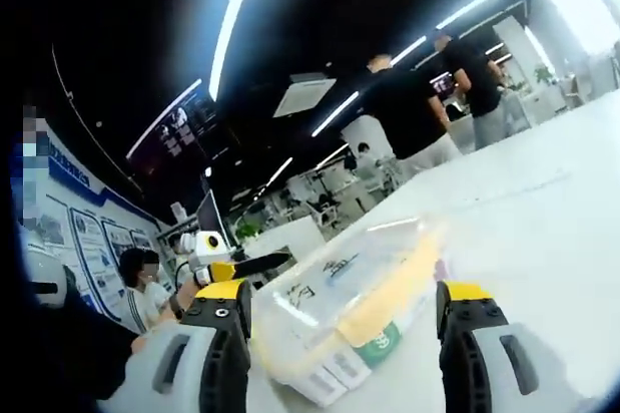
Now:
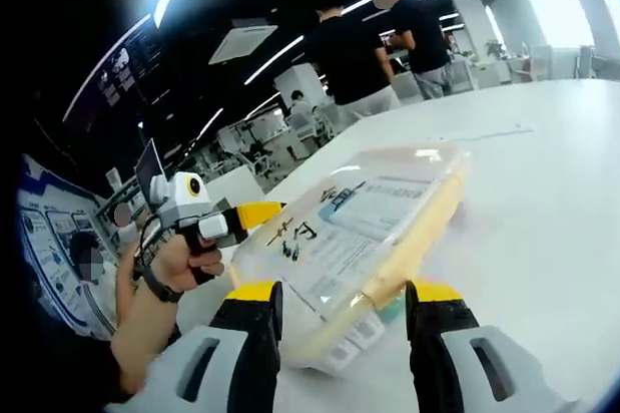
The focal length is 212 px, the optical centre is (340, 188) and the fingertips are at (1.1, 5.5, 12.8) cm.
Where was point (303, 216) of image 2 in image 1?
[308, 281]
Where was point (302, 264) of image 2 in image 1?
[301, 312]
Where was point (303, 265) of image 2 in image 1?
[301, 313]
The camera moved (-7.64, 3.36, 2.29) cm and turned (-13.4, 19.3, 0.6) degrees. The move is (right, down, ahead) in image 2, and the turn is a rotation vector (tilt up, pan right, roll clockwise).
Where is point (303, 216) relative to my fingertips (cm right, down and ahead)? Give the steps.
Match in image 1: (308, 281)
Lens distortion: small
Without the rotation = (308, 281) rotated by (13.4, -19.3, -0.6) degrees = (234, 234)
Shift in x = 234 − 303 = -69 px
Pixels from centre = 234 − 340 = -106 px
Depth = (focal length × move right − pixels from centre × move ahead) / shift = (212 × (-7.64) − (-106) × 2.29) / (-69) = (-1619.68 − (-242.74)) / (-69) = -1376.94 / (-69) = 20.0 cm
Right of the camera = (x − centre x) × depth / focal length = (303 − 340) × 20.0 / 212 = -3.5 cm
Down from the camera = (y − centre y) × depth / focal length = (216 − 188) × 20.0 / 212 = 2.6 cm
Offset = (right, down, depth) − fingertips = (-3.5, 2.6, 20.0) − (1.1, 5.5, 12.8) = (-4.6, -2.9, 7.2) cm
Is that point where the fingertips would close? no
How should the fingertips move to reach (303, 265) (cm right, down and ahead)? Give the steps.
Match in image 1: (301, 313)
Lens distortion: too large to triangulate
Estimated depth ≈ 15.0 cm
Right of the camera ≈ -2.7 cm
Down from the camera ≈ 5.7 cm
Offset = (right, down, depth) − fingertips = (-2.7, 5.7, 15.0) − (1.1, 5.5, 12.8) = (-3.8, 0.2, 2.2) cm
Is that point where the fingertips would close? no
